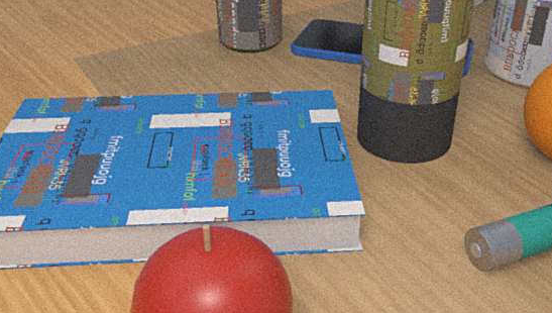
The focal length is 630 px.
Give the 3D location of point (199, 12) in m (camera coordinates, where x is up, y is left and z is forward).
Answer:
(0.135, 0.071, 0.597)

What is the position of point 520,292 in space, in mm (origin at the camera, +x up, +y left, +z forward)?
(-62, -112, 285)

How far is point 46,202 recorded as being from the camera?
31.1 centimetres

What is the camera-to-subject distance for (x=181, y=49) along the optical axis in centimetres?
52.3

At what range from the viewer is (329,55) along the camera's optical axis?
499 millimetres

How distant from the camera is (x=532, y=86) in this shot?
366 mm

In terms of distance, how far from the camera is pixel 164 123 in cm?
37.4

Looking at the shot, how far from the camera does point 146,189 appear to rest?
1.045 feet

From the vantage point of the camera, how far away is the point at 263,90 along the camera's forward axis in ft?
1.51

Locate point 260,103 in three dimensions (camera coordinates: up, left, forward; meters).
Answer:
(0.033, 0.009, 0.394)

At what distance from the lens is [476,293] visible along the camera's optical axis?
0.935ft

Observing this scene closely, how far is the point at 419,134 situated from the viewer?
365mm
